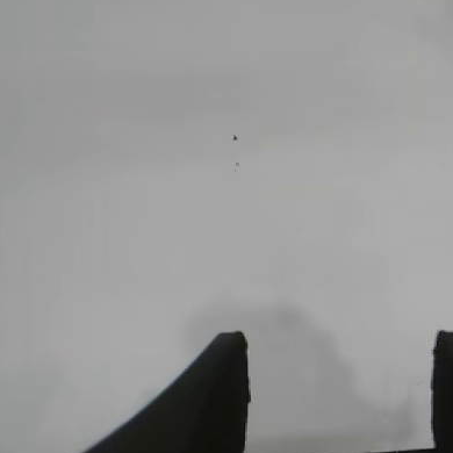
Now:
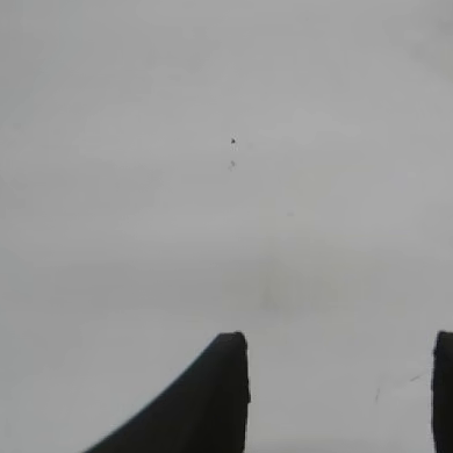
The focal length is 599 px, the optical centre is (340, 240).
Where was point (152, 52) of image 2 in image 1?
[146, 34]
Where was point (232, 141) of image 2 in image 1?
[234, 138]
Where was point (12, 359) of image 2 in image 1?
[56, 369]
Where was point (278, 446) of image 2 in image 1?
[298, 443]
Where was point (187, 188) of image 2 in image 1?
[197, 194]
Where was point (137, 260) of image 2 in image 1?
[157, 271]
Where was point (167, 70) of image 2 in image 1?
[164, 56]
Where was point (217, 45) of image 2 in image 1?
[213, 24]
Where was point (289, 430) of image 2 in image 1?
[308, 429]
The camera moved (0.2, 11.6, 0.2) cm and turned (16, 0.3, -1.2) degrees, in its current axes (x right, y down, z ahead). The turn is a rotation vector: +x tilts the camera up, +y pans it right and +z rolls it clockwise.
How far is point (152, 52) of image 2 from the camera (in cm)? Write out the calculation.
Same point in image 1: (146, 34)
Lens distortion: small
Without the rotation = (146, 34) rotated by (-16, -0.3, 1.2) degrees = (156, 205)
Parallax in y = 205 − 52 = 153 px
Pixels from centre = 205 − 240 = -35 px
Depth = (focal length × move down − pixels from centre × move ahead) / parallax = (599 × 11.6 − (-35) × 0.2) / 153 = (6948.4 − (-7)) / 153 = 6955.4 / 153 = 45.5 cm
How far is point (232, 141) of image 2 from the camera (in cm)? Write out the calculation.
Same point in image 1: (234, 138)
Lens distortion: small
Without the rotation = (234, 138) rotated by (-16, -0.3, 1.2) degrees = (232, 304)
Parallax in y = 304 − 141 = 163 px
Pixels from centre = 304 − 240 = 64 px
Depth = (focal length × move down − pixels from centre × move ahead) / parallax = (599 × 11.6 − 64 × 0.2) / 163 = (6948.4 − 12.8) / 163 = 6935.6 / 163 = 42.5 cm
